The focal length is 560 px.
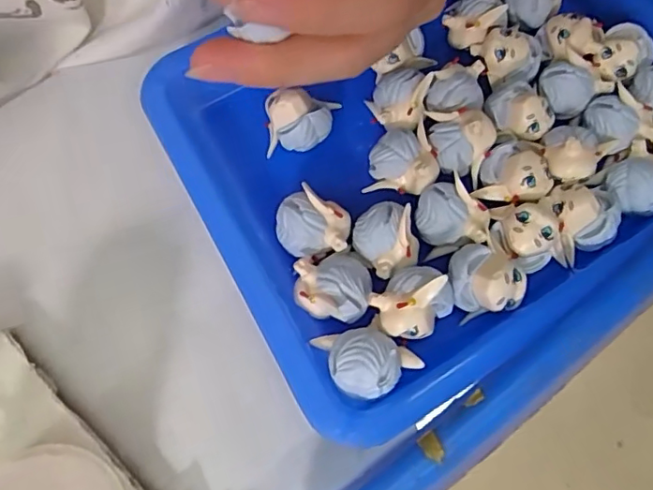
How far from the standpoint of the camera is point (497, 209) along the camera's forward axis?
21.4 cm

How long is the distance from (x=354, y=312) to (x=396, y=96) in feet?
0.293

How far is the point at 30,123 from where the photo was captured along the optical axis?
0.262 m

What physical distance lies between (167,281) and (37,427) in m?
0.064

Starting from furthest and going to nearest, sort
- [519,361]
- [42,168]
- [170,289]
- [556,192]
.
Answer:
[42,168], [170,289], [556,192], [519,361]

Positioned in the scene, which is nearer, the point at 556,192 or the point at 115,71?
the point at 556,192

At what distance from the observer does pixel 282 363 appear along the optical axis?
0.645ft

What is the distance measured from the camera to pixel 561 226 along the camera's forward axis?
20.3 centimetres

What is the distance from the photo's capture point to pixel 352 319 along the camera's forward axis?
8.10 inches

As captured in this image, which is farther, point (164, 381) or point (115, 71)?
point (115, 71)

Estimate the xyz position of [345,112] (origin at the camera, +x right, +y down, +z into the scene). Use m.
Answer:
(0.009, -0.059, 0.244)

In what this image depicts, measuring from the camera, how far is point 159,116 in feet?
0.749

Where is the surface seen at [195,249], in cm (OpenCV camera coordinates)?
(-5.2, 0.1, 23.4)

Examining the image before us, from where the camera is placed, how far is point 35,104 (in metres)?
0.265

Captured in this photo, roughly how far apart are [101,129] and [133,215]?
0.047 metres

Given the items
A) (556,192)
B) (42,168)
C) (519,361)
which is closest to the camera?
(519,361)

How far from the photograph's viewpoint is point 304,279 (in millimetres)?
207

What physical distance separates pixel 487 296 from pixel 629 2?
0.498 ft

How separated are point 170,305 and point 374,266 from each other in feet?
0.269

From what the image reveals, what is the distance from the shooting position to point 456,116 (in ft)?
0.711

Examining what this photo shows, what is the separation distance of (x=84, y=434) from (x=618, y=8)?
27.2cm

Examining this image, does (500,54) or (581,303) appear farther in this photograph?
(500,54)

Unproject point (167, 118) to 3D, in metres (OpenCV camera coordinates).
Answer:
(-0.063, -0.051, 0.227)
